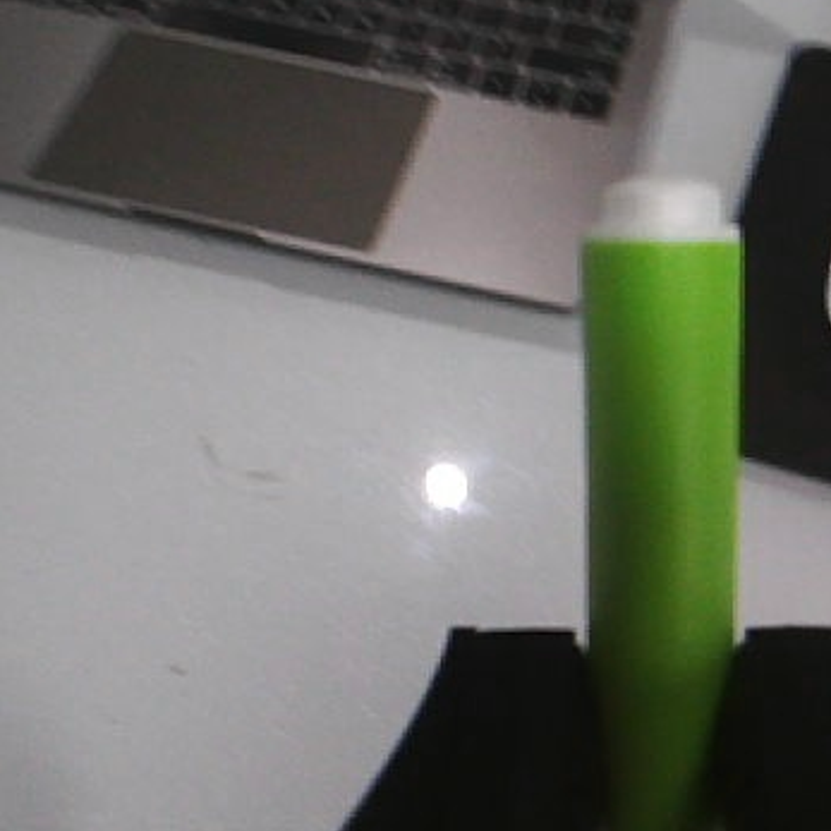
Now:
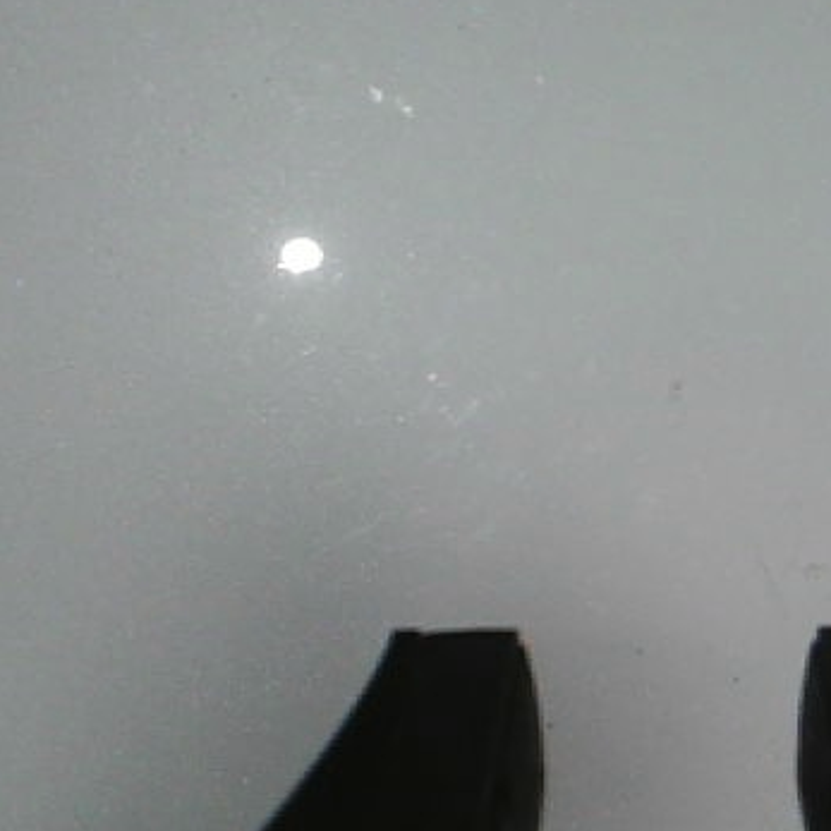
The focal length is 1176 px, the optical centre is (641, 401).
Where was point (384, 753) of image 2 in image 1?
on the gripper
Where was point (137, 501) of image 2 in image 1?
out of view
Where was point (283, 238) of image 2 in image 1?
out of view
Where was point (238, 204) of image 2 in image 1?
out of view
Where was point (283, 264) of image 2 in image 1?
out of view
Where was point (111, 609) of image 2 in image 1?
out of view
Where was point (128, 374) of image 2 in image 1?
out of view
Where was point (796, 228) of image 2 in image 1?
out of view
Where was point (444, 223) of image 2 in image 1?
out of view
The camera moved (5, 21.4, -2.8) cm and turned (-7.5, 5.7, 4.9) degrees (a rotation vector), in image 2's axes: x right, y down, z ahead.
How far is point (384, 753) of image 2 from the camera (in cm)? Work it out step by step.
Same point in image 1: it moves with the camera, so can't triangulate
Depth ~ 9.2 cm
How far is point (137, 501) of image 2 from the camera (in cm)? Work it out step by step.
Same point in image 1: out of view, so can't triangulate
Depth ~ 30.3 cm
